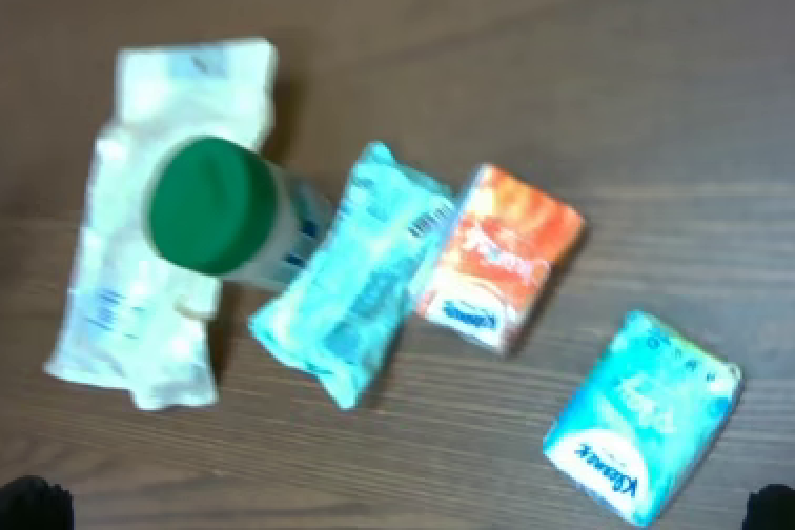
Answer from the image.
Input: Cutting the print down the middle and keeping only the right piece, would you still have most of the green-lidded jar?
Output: No.
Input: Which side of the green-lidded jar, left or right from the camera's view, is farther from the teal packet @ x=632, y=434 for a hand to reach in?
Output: Left.
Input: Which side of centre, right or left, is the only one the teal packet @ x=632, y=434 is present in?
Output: Right.
